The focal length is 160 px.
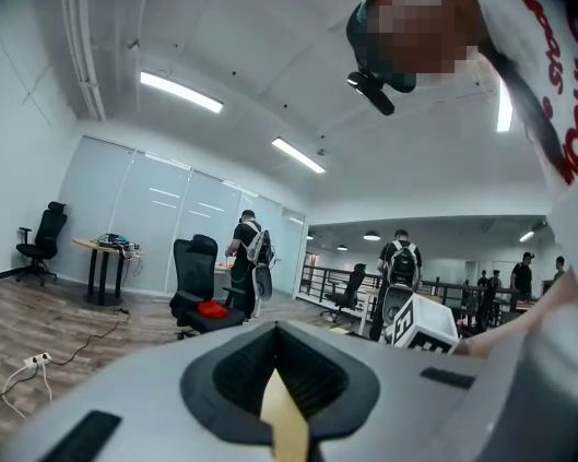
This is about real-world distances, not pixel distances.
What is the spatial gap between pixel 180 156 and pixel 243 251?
7.346 ft

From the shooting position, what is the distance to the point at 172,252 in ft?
7.82

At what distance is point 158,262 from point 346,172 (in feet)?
14.89

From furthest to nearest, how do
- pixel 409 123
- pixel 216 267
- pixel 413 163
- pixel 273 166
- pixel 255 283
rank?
pixel 273 166 > pixel 413 163 > pixel 409 123 > pixel 216 267 > pixel 255 283

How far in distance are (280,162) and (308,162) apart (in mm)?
1372

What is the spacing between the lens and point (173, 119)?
2.39 meters

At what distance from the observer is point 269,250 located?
2018mm

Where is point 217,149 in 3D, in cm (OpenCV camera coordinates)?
(-140.4, -169.1, 301.3)

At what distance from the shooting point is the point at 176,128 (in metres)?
2.46

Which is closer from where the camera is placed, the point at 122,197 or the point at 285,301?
the point at 122,197

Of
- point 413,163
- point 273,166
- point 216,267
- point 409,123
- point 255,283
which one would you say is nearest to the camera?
point 255,283

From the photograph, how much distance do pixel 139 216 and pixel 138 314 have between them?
5.068 ft

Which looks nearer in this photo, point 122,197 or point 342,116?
point 122,197

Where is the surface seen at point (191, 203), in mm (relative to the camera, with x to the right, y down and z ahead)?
(-1721, -513, 2653)

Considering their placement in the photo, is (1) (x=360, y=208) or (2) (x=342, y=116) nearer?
(2) (x=342, y=116)

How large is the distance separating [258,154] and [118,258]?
11.086 feet

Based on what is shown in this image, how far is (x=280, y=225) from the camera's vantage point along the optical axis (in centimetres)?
393.1

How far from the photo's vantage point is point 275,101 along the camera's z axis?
255.2 centimetres

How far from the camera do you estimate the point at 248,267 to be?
190.1 cm

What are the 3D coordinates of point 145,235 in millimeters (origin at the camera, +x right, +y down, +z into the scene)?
(-2298, 35, 2117)

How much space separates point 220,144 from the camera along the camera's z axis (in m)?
3.04

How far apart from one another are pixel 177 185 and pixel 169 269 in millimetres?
1480

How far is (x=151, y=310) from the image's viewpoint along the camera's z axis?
1601 millimetres
